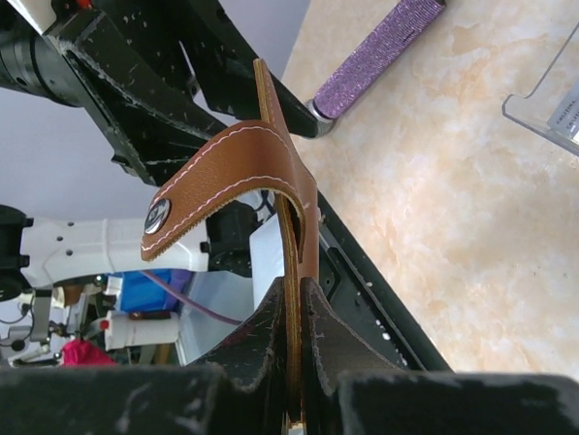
[INFO] nearest pick (point [455, 265], point [51, 354]): Point [455, 265]
[INFO] point [160, 128] camera distance: 22.6 centimetres
[INFO] more remote of point [152, 188] and point [419, 180]: Point [152, 188]
[INFO] dist point [455, 265] to point [451, 274]: 0.9 centimetres
[INFO] camera depth of point [451, 274]: 38.5 centimetres
